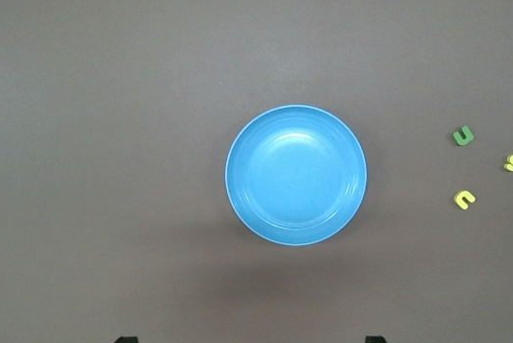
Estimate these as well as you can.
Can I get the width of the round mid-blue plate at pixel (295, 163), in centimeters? 19.6 centimeters
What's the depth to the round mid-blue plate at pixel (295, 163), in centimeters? Close to 54.9 centimeters.
